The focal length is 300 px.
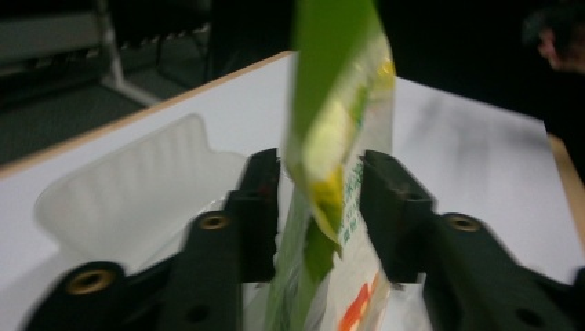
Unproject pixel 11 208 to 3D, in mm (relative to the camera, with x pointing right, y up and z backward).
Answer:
(-230, -35, -244)

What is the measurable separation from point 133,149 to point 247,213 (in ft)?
0.475

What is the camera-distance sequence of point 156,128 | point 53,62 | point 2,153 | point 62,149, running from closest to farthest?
point 62,149 → point 156,128 → point 2,153 → point 53,62

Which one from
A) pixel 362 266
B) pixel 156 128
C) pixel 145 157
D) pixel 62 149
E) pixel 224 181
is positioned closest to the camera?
pixel 362 266

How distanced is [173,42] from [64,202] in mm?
2627

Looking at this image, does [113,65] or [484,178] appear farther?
[113,65]

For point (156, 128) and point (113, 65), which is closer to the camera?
point (156, 128)

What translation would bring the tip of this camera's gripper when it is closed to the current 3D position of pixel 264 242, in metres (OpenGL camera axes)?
(-0.017, -0.013, 0.034)

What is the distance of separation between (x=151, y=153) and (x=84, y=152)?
163 mm

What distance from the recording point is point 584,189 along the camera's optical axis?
1.447ft

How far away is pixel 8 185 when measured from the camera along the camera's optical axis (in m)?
0.263

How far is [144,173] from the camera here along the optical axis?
0.654 feet

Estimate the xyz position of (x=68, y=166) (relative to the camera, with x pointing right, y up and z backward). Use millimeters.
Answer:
(-220, 0, -291)

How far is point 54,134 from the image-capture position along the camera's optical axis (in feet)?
4.339

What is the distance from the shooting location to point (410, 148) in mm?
414

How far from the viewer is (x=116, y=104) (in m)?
1.582

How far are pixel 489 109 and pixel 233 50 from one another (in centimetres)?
132.6

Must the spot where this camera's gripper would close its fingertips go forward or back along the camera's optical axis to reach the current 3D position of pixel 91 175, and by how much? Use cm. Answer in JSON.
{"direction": "forward", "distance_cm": 5.4}

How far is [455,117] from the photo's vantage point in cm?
51.7

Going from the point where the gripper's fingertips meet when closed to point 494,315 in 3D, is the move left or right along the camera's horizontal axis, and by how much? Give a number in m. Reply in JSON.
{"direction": "right", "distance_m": 0.019}

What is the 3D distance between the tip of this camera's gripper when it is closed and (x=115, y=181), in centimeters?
13.6

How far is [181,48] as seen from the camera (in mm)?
2317

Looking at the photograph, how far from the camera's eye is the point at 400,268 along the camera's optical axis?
2.94 inches

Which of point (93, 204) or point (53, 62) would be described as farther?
point (53, 62)

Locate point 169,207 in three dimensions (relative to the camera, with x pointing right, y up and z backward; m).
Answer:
(-0.093, -0.031, -0.225)

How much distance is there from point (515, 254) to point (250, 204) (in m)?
0.318

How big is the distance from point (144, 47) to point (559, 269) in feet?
8.533
